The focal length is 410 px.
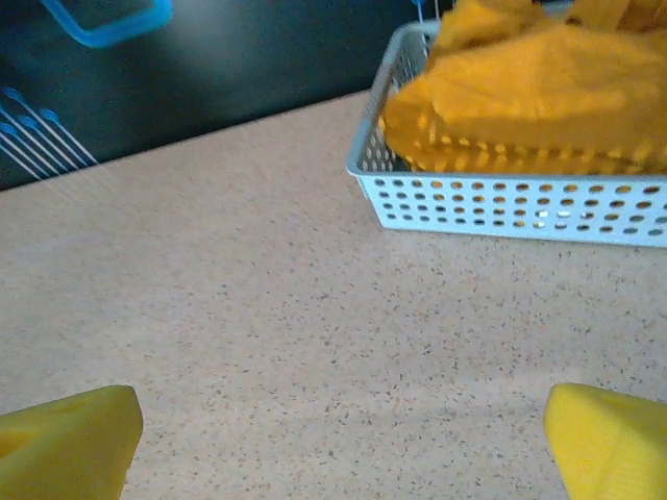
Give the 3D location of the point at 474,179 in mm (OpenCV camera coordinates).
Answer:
(97, -52, 284)

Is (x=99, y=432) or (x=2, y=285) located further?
(x=2, y=285)

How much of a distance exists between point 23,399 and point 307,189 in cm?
35.4

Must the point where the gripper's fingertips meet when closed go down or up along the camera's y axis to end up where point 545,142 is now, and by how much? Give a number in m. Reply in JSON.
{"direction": "up", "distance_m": 0.117}

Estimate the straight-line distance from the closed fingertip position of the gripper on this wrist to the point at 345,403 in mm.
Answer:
228

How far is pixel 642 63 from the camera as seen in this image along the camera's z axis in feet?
0.95

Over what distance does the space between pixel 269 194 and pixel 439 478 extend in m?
0.32

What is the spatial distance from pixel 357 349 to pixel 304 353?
0.04 m

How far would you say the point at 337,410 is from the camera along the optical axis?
1.001 feet

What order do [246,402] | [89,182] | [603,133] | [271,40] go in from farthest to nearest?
[89,182]
[271,40]
[246,402]
[603,133]

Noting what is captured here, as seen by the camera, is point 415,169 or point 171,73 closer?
point 415,169

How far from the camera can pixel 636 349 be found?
0.27 m

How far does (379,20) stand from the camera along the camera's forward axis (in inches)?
18.08

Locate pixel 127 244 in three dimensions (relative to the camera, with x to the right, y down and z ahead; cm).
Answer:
(-24.7, -1.2, 48.3)

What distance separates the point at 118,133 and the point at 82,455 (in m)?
0.60

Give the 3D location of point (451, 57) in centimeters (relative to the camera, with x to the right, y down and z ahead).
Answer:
(9.4, -15.8, 32.5)

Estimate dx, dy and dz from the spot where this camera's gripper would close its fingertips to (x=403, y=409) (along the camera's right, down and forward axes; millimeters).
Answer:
(48, 77, 199)

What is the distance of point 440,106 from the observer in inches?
13.04

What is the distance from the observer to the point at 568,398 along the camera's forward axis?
8.5cm

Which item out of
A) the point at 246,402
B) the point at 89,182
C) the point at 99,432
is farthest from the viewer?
the point at 89,182

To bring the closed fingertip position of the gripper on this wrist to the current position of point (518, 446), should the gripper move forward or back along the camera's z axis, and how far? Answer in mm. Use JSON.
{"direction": "forward", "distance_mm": 166}

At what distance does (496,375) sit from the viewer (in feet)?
0.94

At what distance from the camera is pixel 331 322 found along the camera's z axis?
34.7cm

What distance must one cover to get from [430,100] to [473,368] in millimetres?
219

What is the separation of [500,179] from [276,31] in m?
0.33

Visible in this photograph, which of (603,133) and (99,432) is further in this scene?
(603,133)

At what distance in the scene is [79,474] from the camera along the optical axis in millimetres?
74
